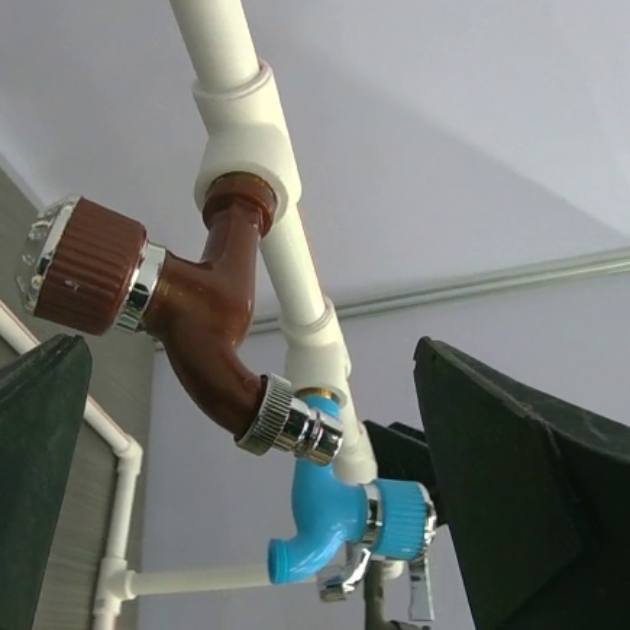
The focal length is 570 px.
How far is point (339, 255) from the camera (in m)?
0.920
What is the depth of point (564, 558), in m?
0.078
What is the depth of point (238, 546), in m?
0.897
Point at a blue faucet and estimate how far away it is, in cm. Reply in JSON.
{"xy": [330, 507], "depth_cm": 25.9}
